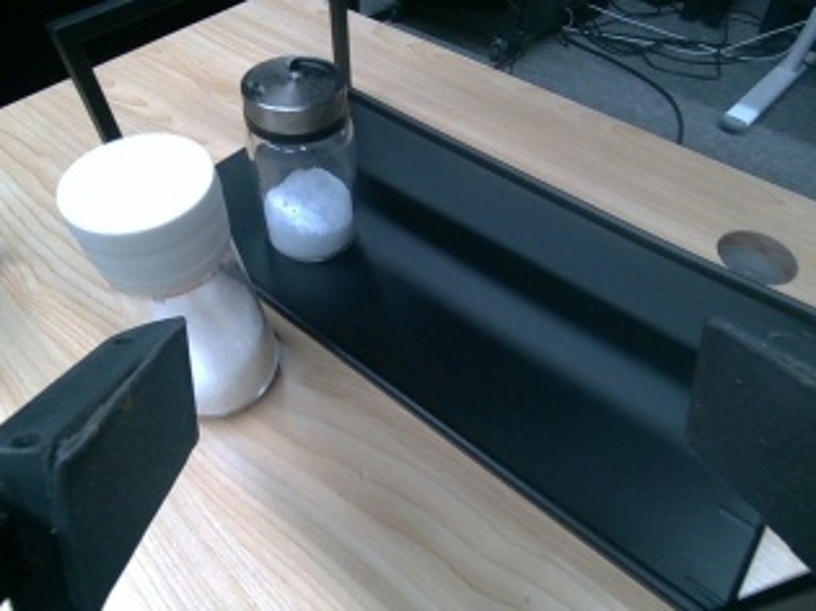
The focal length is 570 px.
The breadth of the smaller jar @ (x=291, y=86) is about 2.1 inches.
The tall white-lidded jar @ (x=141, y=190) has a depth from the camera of 7.9 inches.
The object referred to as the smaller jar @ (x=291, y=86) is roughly 4.5 inches long.
